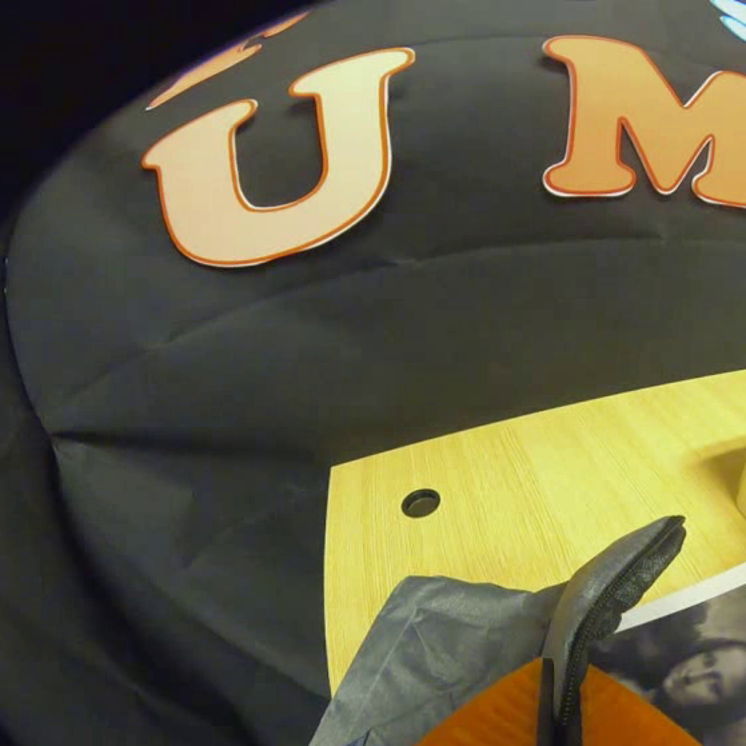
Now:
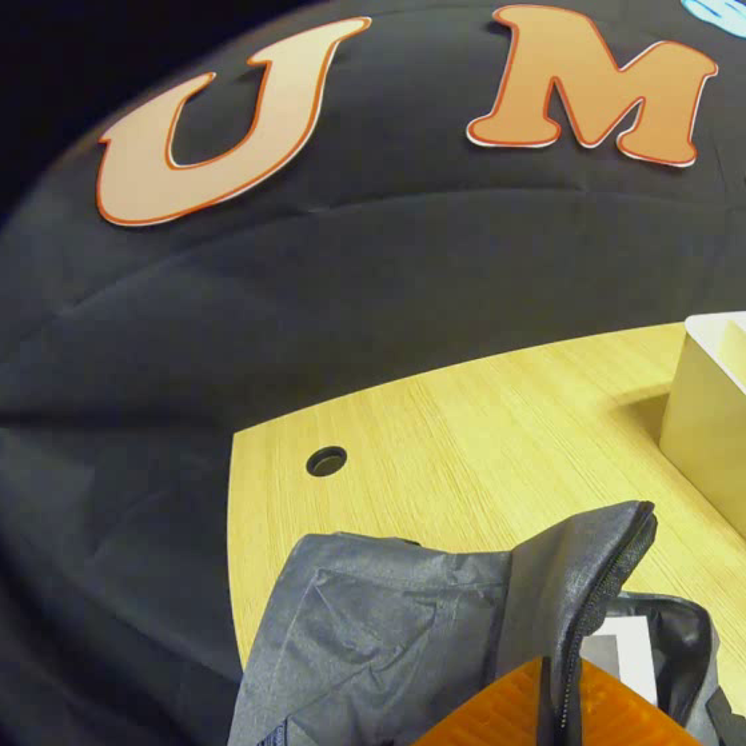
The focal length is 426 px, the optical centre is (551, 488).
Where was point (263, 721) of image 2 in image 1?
[347, 733]
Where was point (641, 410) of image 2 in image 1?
[721, 465]
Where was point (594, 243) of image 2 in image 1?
[677, 291]
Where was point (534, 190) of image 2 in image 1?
[617, 240]
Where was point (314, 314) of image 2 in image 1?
[408, 362]
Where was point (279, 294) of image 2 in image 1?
[373, 343]
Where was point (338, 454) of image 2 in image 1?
[431, 496]
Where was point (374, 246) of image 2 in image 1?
[463, 298]
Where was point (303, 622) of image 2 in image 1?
[399, 653]
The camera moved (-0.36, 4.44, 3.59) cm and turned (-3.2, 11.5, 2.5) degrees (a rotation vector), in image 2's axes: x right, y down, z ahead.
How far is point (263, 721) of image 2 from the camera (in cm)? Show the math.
In image 1: (347, 733)
Lens distortion: too large to triangulate
Depth by eye ≈ 26.3 cm
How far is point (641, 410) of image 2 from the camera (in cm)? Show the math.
In image 1: (721, 465)
Lens distortion: too large to triangulate
Depth by eye ≈ 64.8 cm
